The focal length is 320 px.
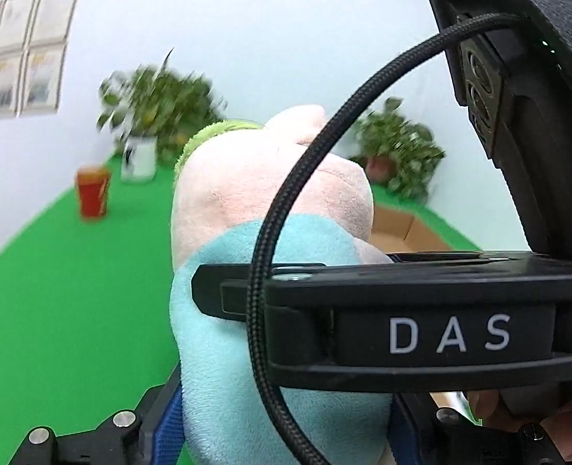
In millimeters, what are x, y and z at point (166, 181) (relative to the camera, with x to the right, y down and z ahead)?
(-321, -145, 809)

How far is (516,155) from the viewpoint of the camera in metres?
0.078

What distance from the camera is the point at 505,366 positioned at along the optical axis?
41 mm

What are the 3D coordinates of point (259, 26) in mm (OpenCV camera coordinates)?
(-115, -915, 1174)

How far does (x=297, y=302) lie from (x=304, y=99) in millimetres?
1427

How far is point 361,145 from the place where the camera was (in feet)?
4.820

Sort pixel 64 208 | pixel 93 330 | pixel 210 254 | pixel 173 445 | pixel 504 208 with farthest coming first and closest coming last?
pixel 504 208 > pixel 64 208 > pixel 93 330 > pixel 210 254 > pixel 173 445

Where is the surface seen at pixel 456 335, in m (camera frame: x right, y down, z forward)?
(0.029, 0.017, 0.045)

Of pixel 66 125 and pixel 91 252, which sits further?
pixel 66 125

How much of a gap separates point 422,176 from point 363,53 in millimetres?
643

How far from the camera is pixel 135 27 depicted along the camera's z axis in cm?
107.4

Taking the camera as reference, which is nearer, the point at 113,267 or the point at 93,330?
the point at 93,330

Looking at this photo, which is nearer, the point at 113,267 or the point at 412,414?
the point at 412,414

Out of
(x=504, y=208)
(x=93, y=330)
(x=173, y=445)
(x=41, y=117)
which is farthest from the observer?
(x=41, y=117)

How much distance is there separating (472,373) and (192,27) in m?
1.496

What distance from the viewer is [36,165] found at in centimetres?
120.9

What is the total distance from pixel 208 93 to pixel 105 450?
4.342ft

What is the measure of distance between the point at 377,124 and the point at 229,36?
0.755 m

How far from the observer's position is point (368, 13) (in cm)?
119.6

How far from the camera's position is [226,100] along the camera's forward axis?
129.1 cm

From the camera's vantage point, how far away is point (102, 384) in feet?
0.755

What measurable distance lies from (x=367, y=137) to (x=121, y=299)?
117.0cm

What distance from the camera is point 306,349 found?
5.8 centimetres
